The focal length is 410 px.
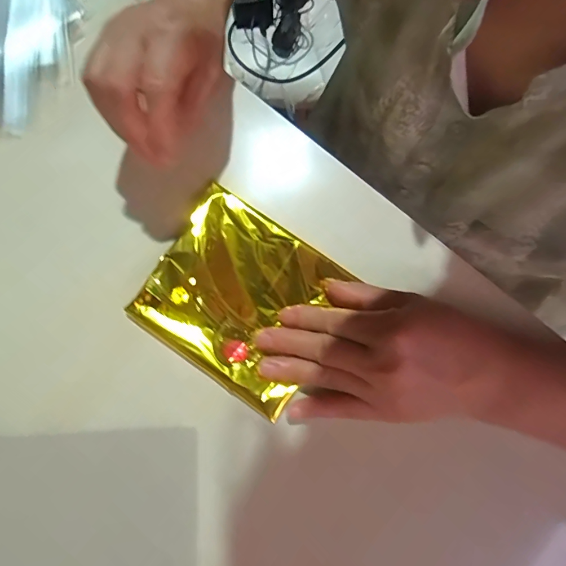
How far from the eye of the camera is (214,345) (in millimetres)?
283

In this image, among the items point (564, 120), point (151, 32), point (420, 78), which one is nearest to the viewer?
point (564, 120)

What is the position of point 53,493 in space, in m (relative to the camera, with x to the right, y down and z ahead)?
(-0.155, 0.142, 0.274)

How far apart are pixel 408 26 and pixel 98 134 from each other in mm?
241

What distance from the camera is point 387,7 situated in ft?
0.844

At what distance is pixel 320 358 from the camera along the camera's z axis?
0.853 feet

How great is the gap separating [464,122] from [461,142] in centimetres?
1.3

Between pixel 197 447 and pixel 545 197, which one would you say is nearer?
pixel 545 197

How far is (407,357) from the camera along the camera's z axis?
0.232 meters

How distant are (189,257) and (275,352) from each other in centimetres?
9.0

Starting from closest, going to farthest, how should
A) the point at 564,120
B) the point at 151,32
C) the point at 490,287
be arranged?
1. the point at 564,120
2. the point at 151,32
3. the point at 490,287

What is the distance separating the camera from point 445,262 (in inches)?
11.75

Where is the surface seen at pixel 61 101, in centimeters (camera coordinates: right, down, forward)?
(-18.1, -14.8, 33.1)

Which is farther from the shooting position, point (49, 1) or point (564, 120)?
point (49, 1)

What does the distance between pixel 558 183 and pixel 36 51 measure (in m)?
0.393

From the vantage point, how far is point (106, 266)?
0.993 feet

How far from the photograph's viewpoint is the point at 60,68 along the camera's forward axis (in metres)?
0.332

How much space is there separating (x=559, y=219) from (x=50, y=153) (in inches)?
14.38

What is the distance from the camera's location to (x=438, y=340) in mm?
243

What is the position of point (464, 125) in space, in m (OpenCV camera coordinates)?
(0.117, -0.102, 0.262)

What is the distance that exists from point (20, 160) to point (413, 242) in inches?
12.26

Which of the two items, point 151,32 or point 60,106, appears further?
point 60,106

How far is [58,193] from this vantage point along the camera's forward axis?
314 millimetres
